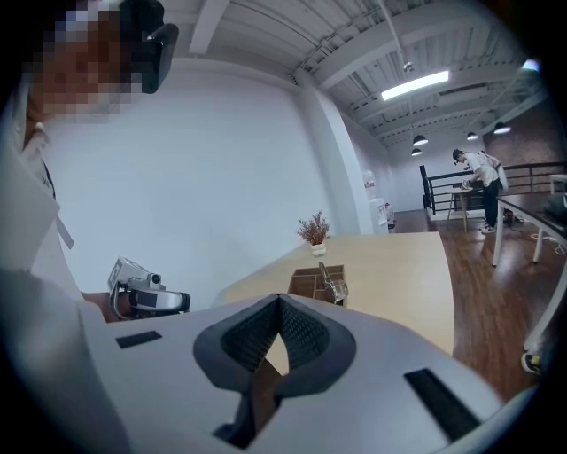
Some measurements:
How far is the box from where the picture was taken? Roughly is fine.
About 44 centimetres.
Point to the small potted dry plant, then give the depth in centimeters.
[312, 235], 79 centimetres
